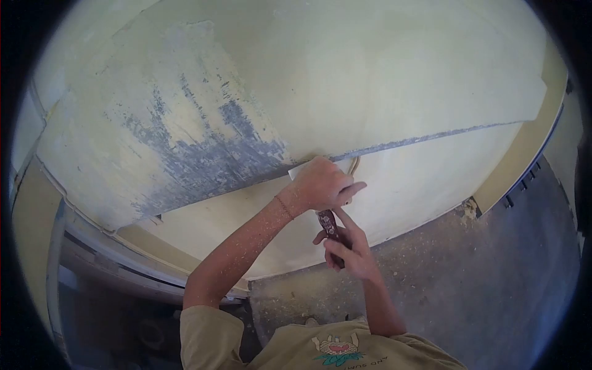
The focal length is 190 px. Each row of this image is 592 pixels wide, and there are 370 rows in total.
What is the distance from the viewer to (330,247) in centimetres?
30.3

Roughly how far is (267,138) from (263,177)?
87 millimetres

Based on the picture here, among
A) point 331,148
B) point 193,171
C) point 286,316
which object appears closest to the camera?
point 193,171

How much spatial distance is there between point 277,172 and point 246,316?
59.98 inches

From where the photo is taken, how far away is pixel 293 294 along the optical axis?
4.302 feet

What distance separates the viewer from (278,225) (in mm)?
290

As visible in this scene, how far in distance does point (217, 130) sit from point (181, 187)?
0.145 m

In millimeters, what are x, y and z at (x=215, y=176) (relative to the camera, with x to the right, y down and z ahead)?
(-146, -20, 304)

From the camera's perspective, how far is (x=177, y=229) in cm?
49.4

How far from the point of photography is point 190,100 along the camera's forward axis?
7.33 inches

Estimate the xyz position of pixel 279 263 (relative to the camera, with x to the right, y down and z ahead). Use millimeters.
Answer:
(-151, 522, 1232)

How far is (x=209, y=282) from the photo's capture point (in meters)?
0.249

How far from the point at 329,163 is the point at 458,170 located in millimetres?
1148

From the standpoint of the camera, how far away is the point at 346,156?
34.7 centimetres

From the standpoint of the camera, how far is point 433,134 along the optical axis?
1.175ft

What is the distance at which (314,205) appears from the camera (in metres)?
0.296

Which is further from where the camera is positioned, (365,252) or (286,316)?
(286,316)

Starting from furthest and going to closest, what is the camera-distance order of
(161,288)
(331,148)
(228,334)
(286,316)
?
1. (286,316)
2. (161,288)
3. (331,148)
4. (228,334)

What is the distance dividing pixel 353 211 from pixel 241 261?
23.03 inches

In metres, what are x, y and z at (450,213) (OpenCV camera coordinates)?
(1.521, 0.263, 1.485)

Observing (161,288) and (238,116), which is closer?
(238,116)

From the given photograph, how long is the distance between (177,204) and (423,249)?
1.741m

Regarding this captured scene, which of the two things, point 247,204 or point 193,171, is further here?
point 247,204
